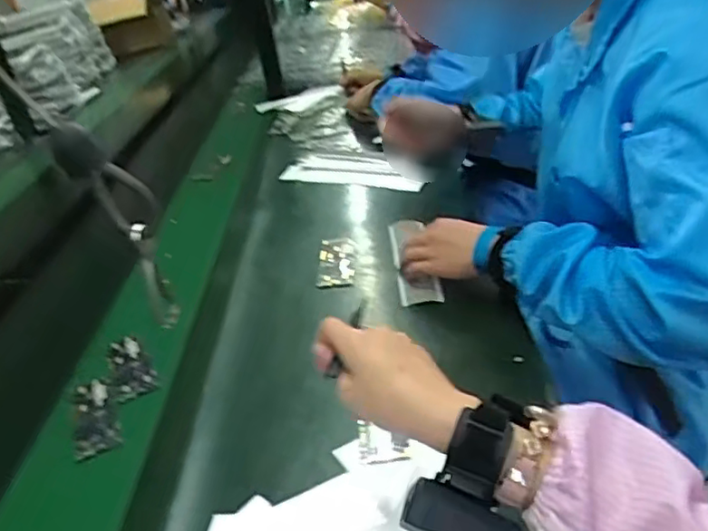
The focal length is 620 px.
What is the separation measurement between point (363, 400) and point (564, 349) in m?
0.396

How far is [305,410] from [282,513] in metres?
0.114

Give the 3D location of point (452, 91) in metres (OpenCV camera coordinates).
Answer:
(0.162, -0.286, 1.023)

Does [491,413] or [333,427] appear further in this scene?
[333,427]

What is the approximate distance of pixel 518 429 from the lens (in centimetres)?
39.7

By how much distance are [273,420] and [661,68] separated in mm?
459

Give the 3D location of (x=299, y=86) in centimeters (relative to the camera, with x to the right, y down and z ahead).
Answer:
(-13.8, -45.3, 156.1)

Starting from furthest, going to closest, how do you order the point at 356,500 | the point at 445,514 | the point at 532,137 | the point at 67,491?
the point at 532,137
the point at 67,491
the point at 356,500
the point at 445,514

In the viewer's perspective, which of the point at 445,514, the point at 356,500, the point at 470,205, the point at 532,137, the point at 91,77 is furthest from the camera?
the point at 91,77

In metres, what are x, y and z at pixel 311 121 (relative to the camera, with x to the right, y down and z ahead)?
(-0.091, -0.307, 1.317)

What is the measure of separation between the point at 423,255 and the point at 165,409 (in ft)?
1.092

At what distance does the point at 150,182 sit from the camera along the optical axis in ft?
8.954

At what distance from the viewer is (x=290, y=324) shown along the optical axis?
2.265 ft

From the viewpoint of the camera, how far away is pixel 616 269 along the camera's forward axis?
0.564 m

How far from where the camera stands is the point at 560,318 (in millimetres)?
602

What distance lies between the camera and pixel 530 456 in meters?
0.388

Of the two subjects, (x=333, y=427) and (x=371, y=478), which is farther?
(x=333, y=427)

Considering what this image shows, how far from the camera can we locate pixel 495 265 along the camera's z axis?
683 mm

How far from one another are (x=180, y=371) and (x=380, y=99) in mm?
693

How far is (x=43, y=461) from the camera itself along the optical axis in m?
0.588

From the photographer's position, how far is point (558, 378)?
2.484ft

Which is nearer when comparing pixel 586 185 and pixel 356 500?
pixel 356 500

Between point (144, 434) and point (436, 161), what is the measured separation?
653 mm
